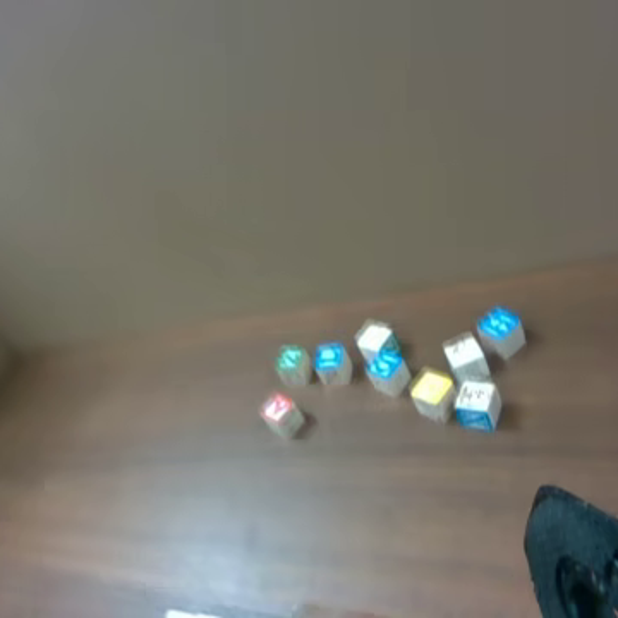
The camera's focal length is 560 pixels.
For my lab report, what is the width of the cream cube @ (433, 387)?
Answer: 3.6 cm
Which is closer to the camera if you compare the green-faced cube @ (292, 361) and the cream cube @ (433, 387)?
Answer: the cream cube
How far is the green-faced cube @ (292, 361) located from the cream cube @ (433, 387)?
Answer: 17.1 cm
